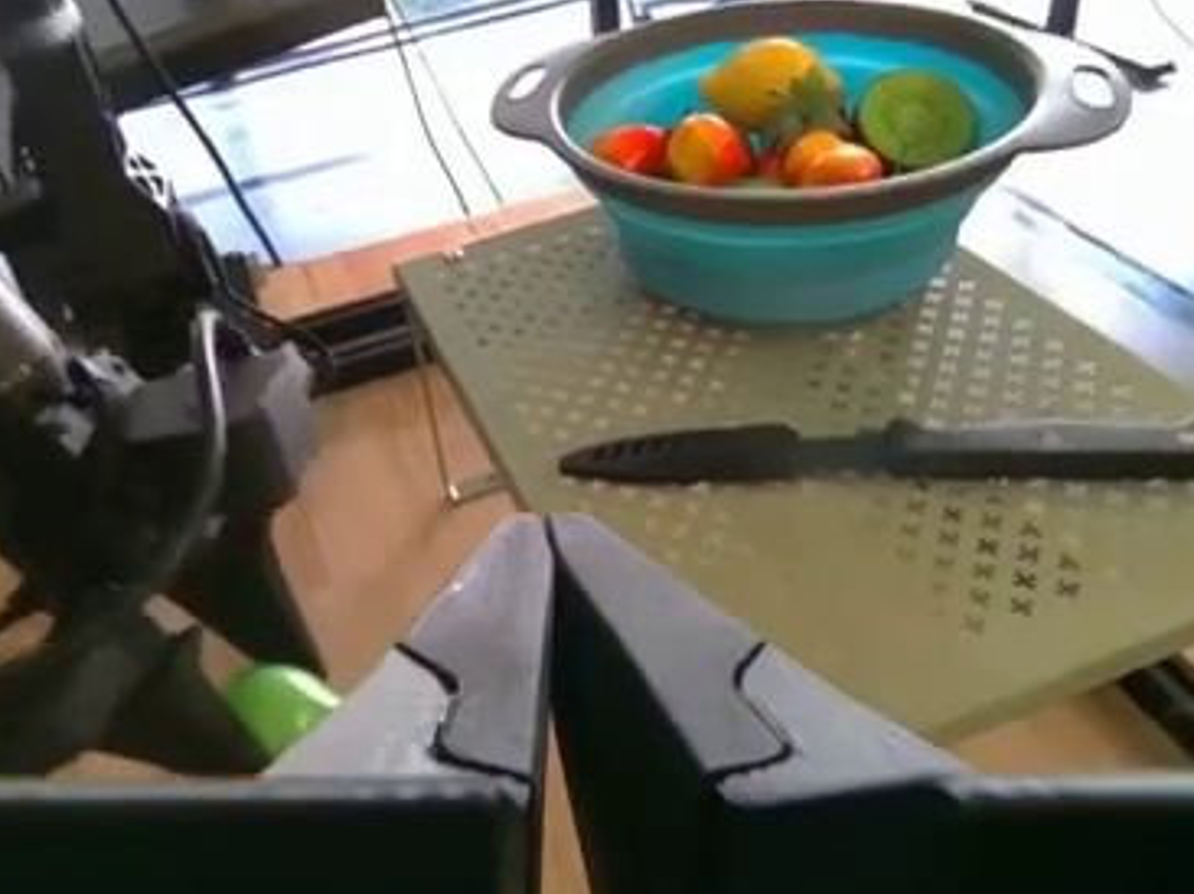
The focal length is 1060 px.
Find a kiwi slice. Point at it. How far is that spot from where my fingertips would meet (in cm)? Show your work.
Where the fingertips would meet: at (560, 547), depth ≈ 10.9 cm
Kiwi slice: at (911, 109), depth ≈ 44.3 cm
Forward = object depth − fingertip depth = 44.3 − 10.9 = 33.4 cm
Right of the fingertips ≈ 18.1 cm
Down from the fingertips ≈ -12.7 cm
Straight-line distance = √(forward² + right² + down²) = √(33.4² + 18.1² + (-12.7)²) = 40.1 cm
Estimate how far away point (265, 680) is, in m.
0.360
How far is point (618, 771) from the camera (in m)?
0.077
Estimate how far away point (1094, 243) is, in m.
2.185
